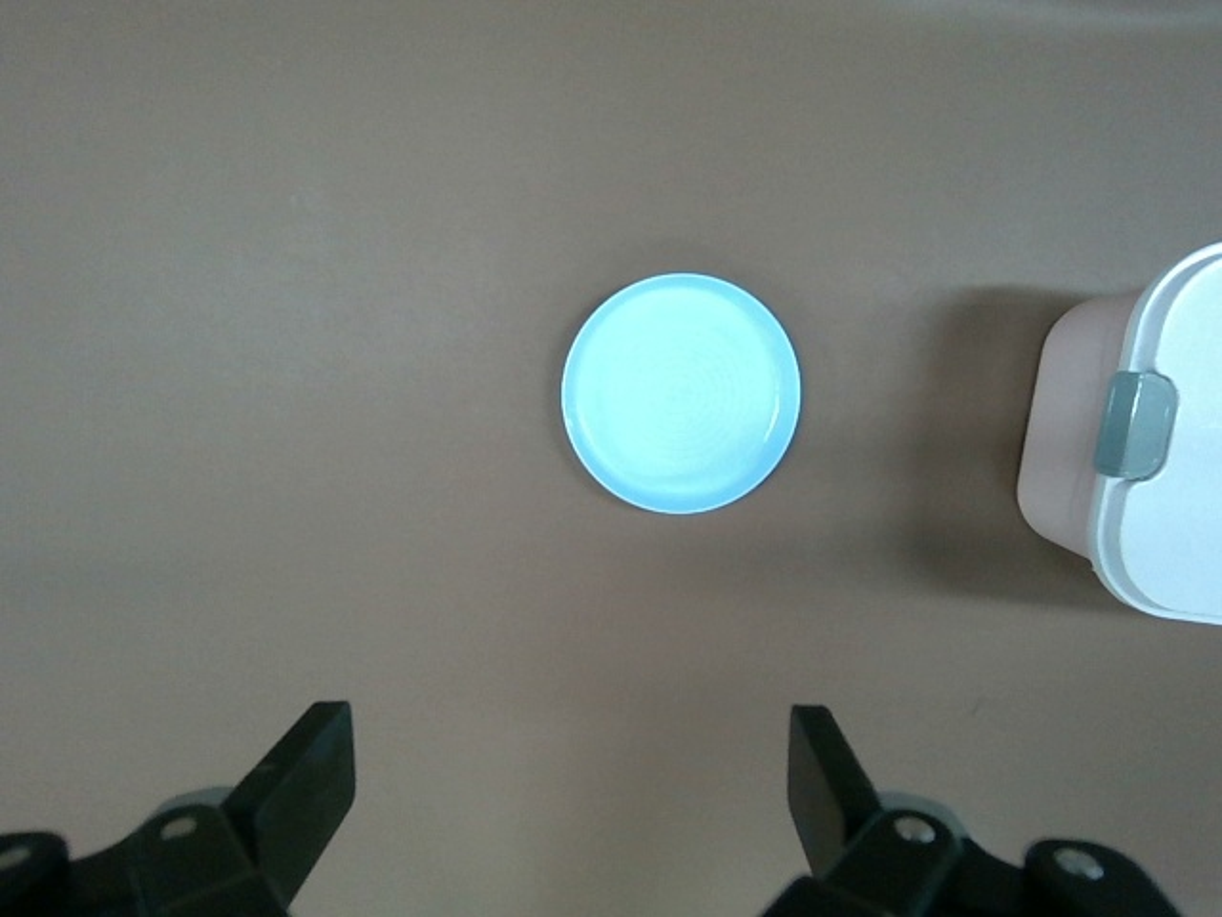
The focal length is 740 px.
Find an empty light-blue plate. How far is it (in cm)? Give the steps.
Position in the image: (682, 394)
Edge pixels: (681, 274), (681, 514)
Apparent size = 514 - 274 = 240 px
True size ≈ 18.7 cm
Depth = focal length × true size / apparent size = 740 × 18.7 / 240 = 57.7 cm
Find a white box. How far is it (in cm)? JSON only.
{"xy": [1165, 516], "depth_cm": 45.8}
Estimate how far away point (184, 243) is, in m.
0.566
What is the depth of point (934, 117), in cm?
57.1
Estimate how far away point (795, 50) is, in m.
0.561
